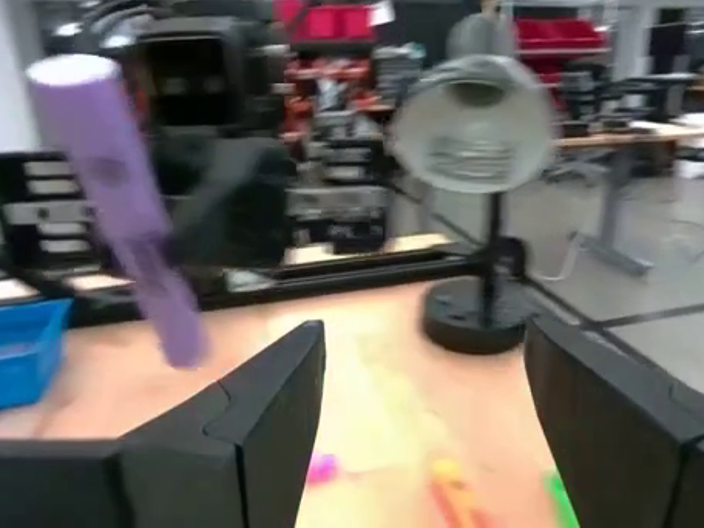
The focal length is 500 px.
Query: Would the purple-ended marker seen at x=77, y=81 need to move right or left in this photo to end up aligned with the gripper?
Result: right
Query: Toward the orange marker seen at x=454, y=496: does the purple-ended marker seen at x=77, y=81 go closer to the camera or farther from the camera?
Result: farther
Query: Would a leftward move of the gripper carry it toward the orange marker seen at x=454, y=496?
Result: nope
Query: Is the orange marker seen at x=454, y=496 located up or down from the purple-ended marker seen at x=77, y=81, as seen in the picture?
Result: down
